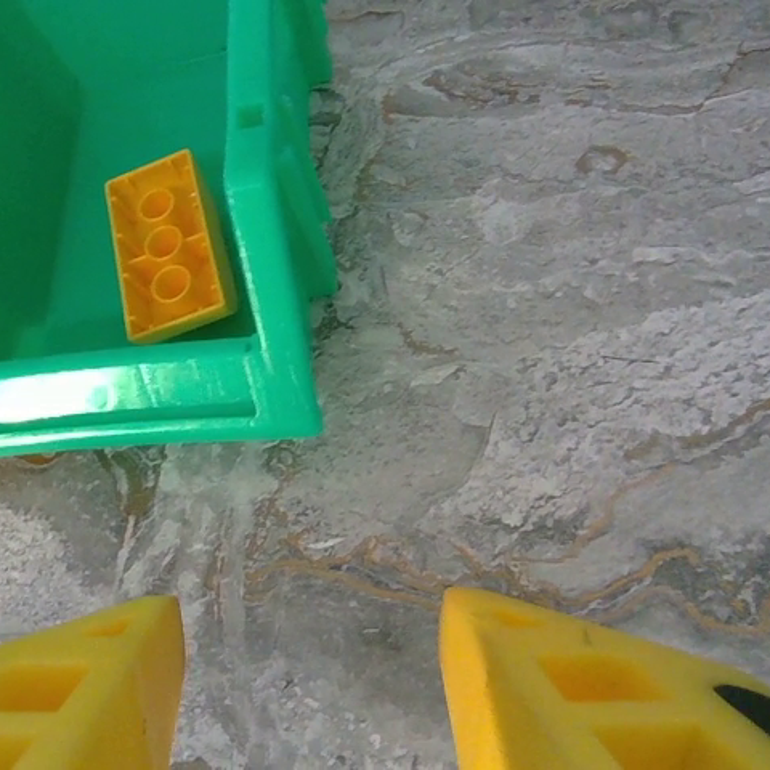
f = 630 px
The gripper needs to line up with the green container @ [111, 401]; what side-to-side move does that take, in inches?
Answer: 2.1 inches to the left.
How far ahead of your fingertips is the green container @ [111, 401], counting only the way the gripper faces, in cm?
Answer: Something like 8.2 centimetres.
